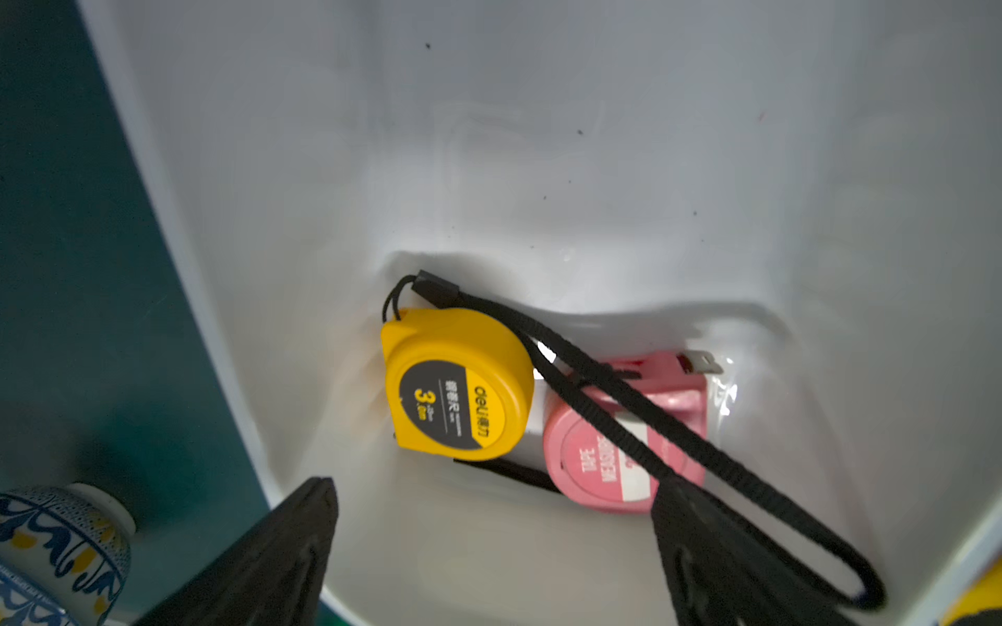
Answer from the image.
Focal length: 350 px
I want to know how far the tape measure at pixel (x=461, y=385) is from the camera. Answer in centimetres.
12 cm
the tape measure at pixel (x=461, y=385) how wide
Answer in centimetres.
5 cm
